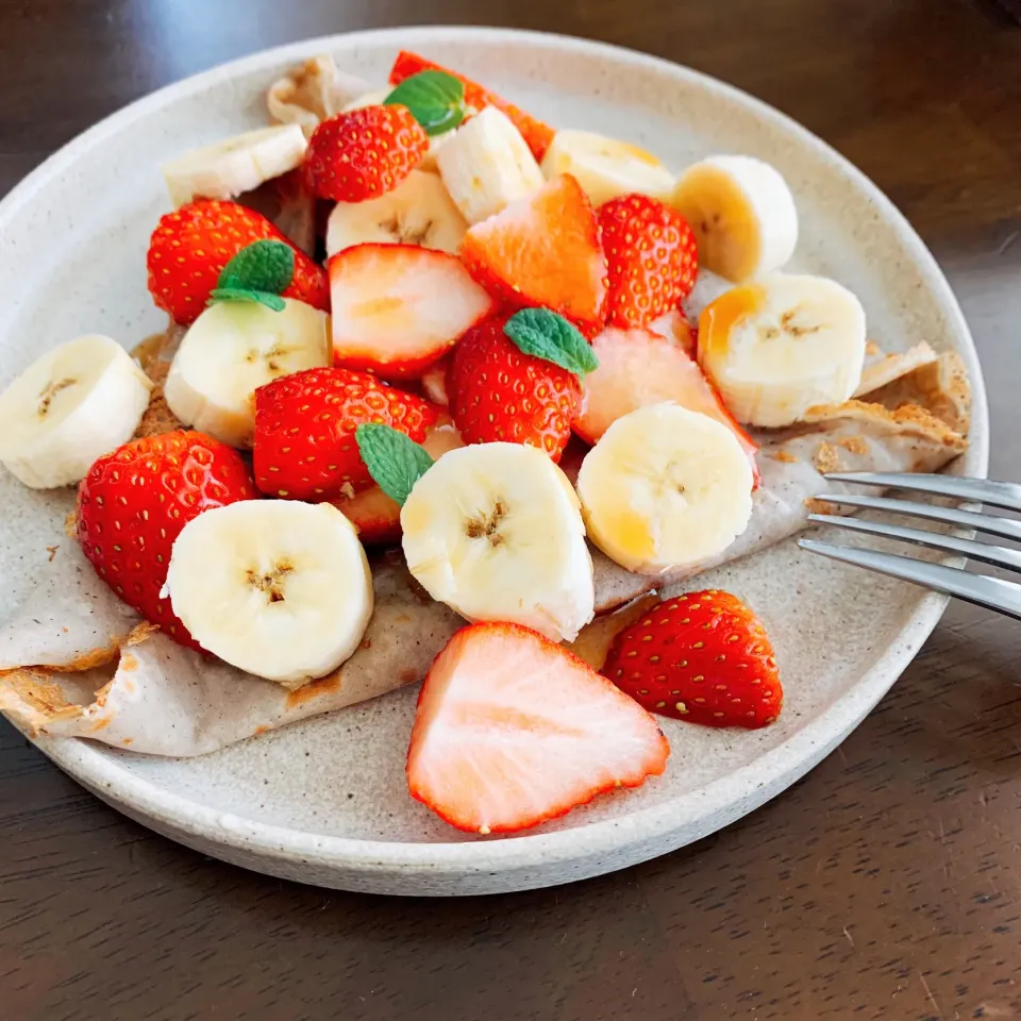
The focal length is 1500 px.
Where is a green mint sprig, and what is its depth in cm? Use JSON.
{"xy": [551, 340], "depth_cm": 24.9}
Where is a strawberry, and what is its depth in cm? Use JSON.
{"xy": [521, 732], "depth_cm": 21.9}
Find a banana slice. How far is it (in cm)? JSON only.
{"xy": [272, 587], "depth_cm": 22.9}
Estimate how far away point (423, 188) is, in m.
0.282
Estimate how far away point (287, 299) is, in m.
0.268
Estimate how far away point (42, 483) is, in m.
0.258
